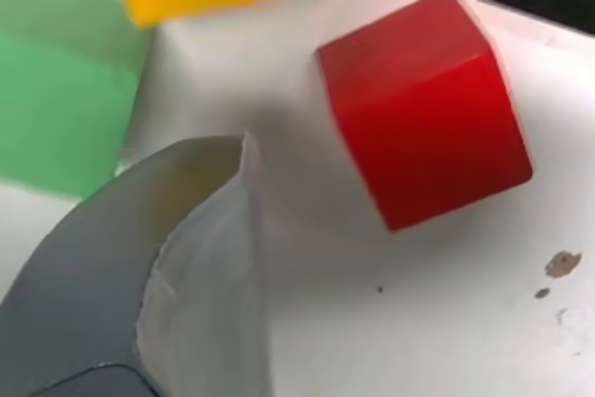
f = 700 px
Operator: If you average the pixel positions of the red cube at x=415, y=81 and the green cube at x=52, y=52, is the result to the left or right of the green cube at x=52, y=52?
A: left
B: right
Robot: B
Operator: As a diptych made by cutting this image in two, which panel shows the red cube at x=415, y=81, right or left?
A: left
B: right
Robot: B
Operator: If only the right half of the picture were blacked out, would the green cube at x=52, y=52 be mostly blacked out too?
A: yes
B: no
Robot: B
